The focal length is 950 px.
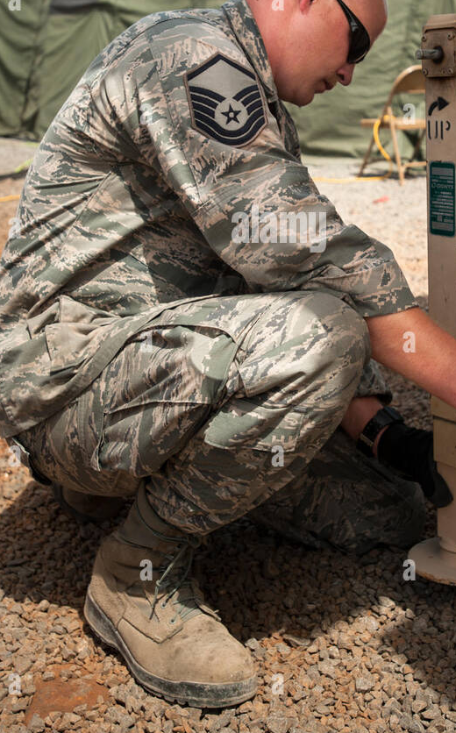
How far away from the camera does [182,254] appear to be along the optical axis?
199 centimetres

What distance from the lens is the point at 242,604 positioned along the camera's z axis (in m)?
2.09

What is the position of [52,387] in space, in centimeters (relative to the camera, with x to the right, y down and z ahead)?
(-34, 4, 190)

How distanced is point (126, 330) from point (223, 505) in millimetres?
388

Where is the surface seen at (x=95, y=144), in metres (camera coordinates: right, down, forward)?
(-0.27, -0.45, 1.89)

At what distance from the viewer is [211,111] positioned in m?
1.70

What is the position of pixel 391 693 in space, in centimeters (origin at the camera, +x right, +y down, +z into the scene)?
(30, 59, 178)

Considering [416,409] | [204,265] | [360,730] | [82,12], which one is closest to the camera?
[360,730]

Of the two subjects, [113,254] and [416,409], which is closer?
[113,254]

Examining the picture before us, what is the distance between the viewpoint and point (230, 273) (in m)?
2.08

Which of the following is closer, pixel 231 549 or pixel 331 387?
pixel 331 387

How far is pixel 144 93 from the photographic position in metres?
1.75

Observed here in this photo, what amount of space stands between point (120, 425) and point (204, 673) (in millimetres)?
475

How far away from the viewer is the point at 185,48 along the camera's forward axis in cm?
174

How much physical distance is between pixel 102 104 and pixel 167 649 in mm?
1051

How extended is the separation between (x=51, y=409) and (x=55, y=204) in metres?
0.41

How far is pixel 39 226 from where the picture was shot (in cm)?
194

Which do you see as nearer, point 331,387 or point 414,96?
point 331,387

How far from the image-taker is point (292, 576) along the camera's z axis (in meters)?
2.19

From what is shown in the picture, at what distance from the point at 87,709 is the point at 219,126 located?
1.08 metres

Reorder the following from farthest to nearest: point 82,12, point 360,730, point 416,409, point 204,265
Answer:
point 82,12 > point 416,409 > point 204,265 > point 360,730

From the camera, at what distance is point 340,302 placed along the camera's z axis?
1.75 metres

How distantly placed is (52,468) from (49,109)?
39.5 ft
